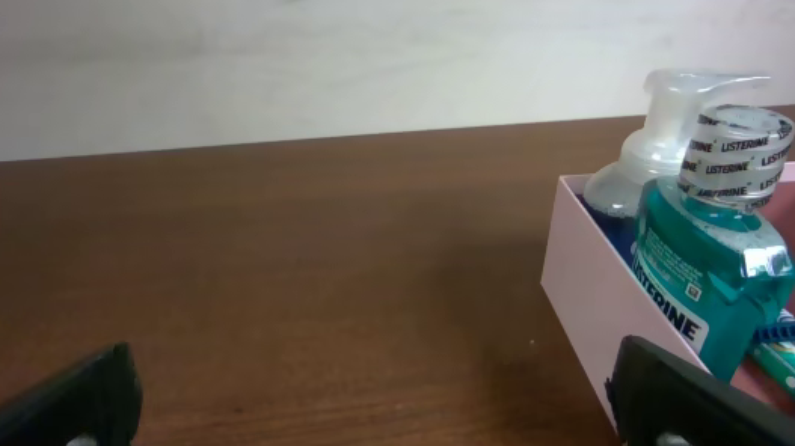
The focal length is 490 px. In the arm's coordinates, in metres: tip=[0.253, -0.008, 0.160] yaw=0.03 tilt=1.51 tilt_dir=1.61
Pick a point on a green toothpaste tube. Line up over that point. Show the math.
Green toothpaste tube: at (792, 369)
Spot straight below the gripper: below the image
Gap right in the image ≈ 0.229 m
Gap up in the image ≈ 0.126 m
Image right, in the arm's axes = (cos(yaw), sin(yaw)) = (cos(0.03), sin(0.03)) = (1.000, 0.030)
Image up, in the arm's axes = (-sin(yaw), cos(yaw)) = (-0.030, 1.000)
Move = gap right × image right + gap up × image up = 0.229 × (1.000, 0.030) + 0.126 × (-0.030, 1.000) = (0.225, 0.133) m
Goal = tip + move = (0.253, -0.008) + (0.225, 0.133) = (0.478, 0.125) m
Length of the move = √(0.225² + 0.133²) = 0.261 m
Lined up before moving (within 0.02 m)? 0.261 ≥ 0.02, so no
